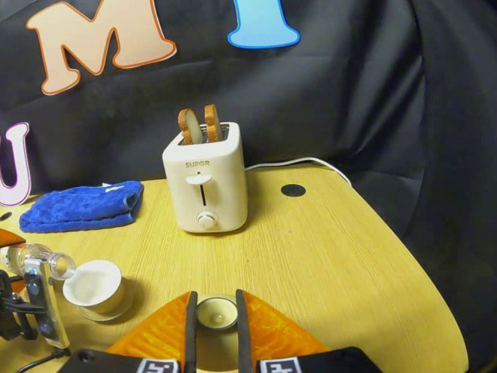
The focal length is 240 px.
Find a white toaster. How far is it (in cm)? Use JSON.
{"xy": [204, 166], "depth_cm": 35.4}
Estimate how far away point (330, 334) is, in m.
0.208
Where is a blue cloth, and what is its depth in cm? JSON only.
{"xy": [83, 207], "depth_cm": 53.2}
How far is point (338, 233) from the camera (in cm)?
37.1
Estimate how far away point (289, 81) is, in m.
0.497
